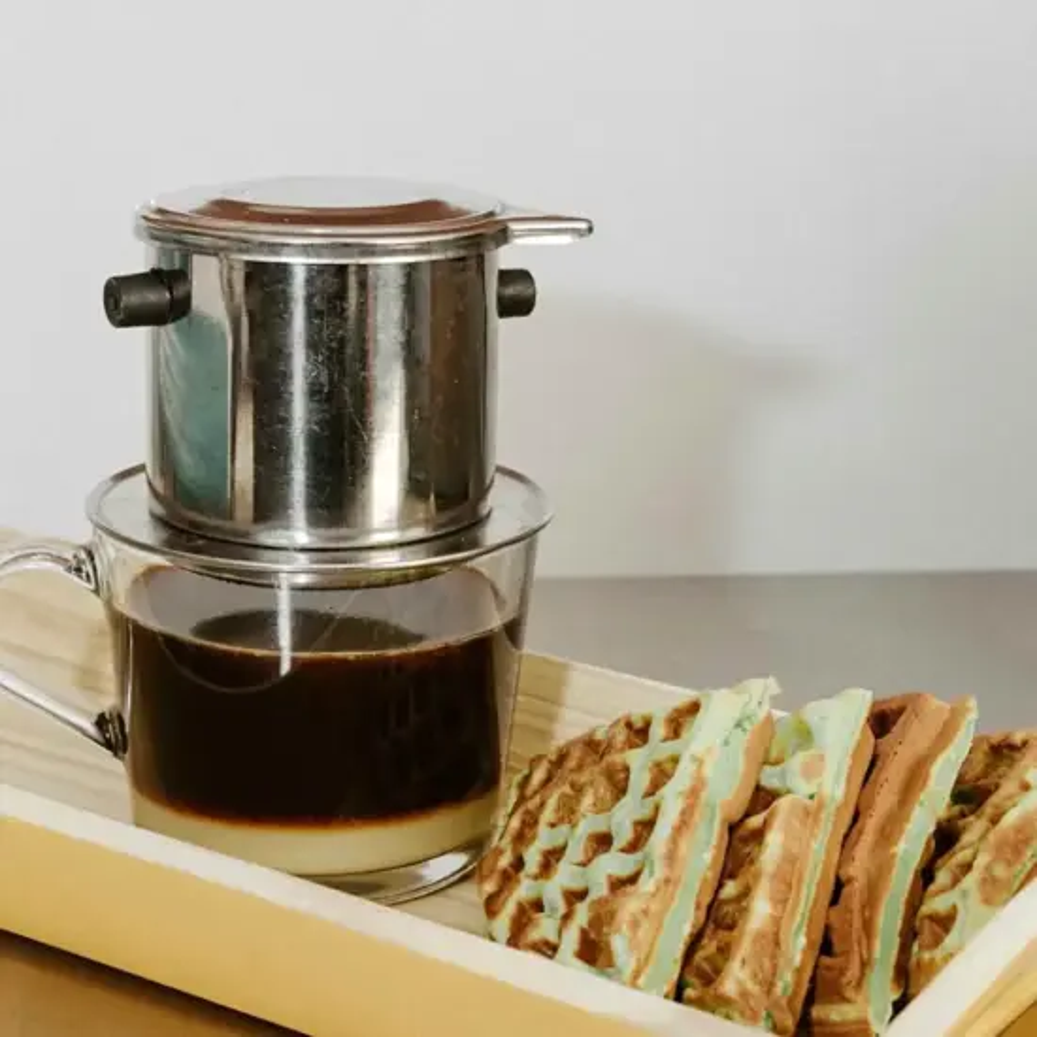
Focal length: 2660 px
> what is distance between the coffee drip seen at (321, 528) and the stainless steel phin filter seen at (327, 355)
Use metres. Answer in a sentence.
From the coffee drip seen at (321, 528) to the stainless steel phin filter seen at (327, 355) it is 0.034 m.
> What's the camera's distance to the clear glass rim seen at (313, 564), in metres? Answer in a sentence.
In this image, the depth of the clear glass rim seen at (313, 564) is roughly 0.513 m.
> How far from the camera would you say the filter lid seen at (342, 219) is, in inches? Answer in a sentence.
Seen from the camera, the filter lid seen at (342, 219) lies at a depth of 20.0 in.
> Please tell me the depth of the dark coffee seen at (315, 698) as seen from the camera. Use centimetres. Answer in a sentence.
The z-distance from the camera to the dark coffee seen at (315, 698) is 52.2 cm.
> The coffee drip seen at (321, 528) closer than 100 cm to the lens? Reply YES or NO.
YES
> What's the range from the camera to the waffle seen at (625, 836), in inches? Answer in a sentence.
The waffle seen at (625, 836) sits 20.0 in from the camera.
